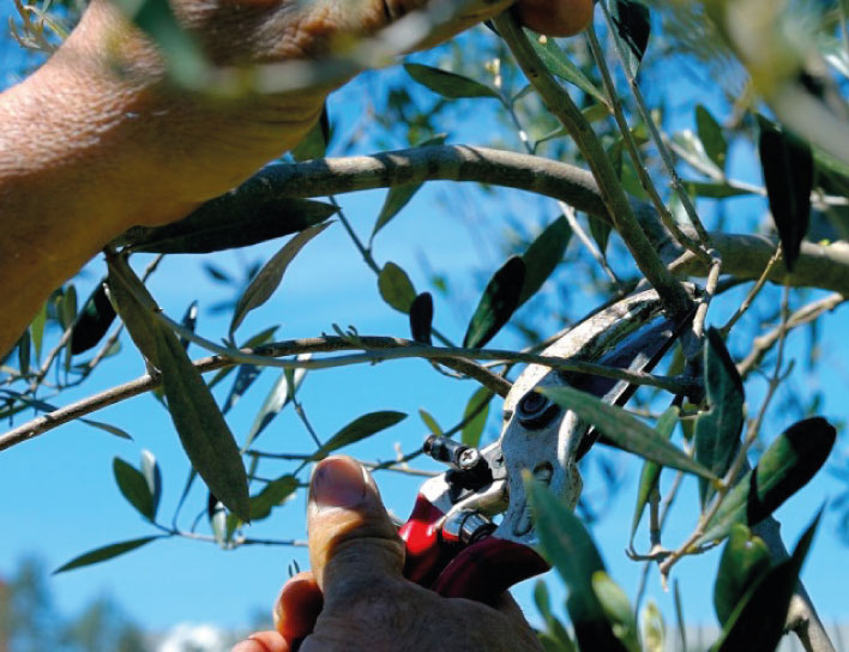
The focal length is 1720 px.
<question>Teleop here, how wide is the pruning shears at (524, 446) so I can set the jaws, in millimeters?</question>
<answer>Around 53 millimeters, I'd say.</answer>
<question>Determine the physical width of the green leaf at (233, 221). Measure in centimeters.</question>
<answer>I'd say 1.7 centimeters.</answer>
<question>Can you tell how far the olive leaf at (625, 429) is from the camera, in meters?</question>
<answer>Roughly 0.424 meters.</answer>
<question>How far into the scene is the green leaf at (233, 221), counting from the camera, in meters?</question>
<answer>I'd estimate 0.552 meters.</answer>
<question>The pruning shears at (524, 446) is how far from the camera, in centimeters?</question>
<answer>56.7 centimeters or so.</answer>
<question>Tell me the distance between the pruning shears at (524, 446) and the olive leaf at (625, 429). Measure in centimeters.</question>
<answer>It comes to 14.4 centimeters.</answer>
